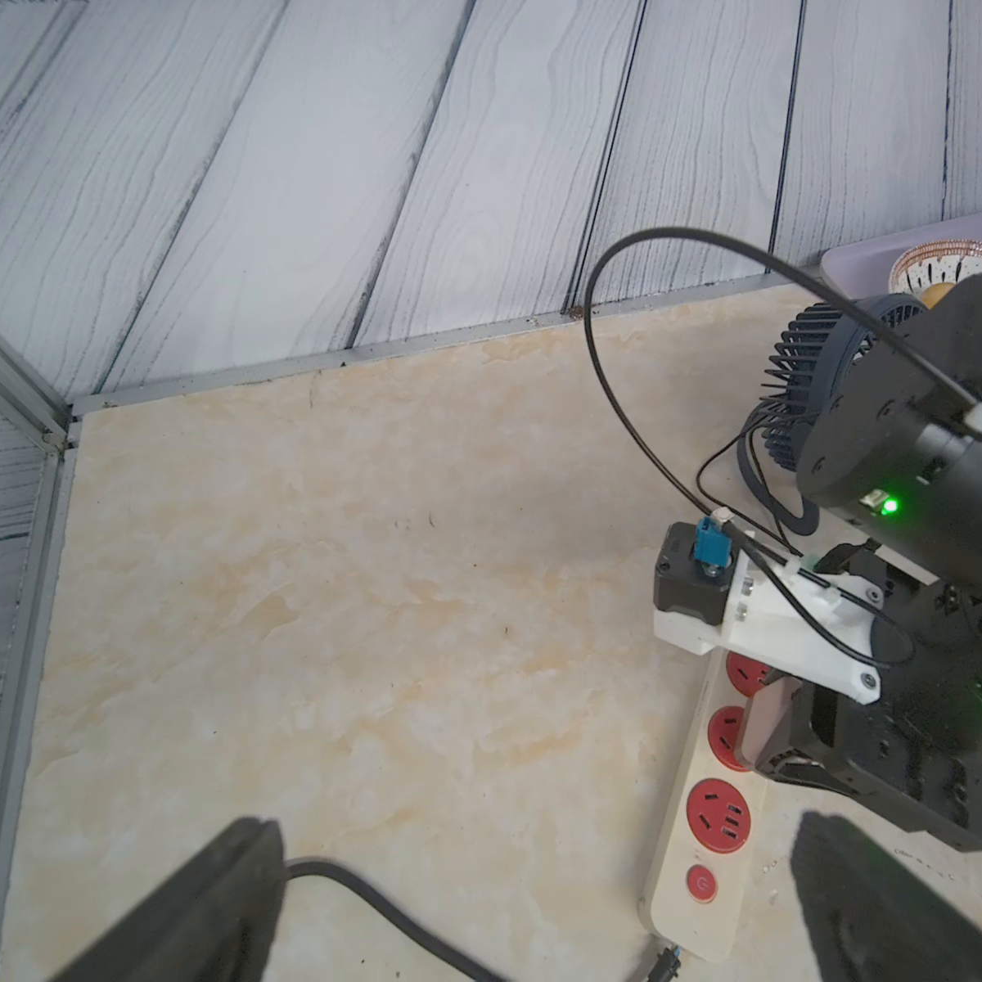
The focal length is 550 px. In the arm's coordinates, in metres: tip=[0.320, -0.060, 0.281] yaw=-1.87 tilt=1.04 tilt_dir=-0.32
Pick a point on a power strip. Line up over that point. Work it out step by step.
Power strip: pixel (691, 898)
Where the gripper would land: (510, 875)
Offset right in the picture ≈ 0.098 m
Offset up in the picture ≈ -0.010 m
Picture right, in the arm's axes = (cos(yaw), sin(yaw)) = (cos(-1.87), sin(-1.87)) = (-0.295, -0.956)
Picture up, in the arm's axes = (-sin(yaw), cos(yaw)) = (0.956, -0.295)
Move = offset right · picture right + offset up · picture up = 0.098 · (-0.295, -0.956) + (-0.010) · (0.956, -0.295) = (-0.038, -0.091) m
New position = tip + move = (0.320, -0.060) + (-0.038, -0.091) = (0.282, -0.151) m
Distance to move = √((-0.038)² + (-0.091)²) = 0.099 m
Lined up already (within 0.02 m)? 0.099 ≥ 0.02, so no
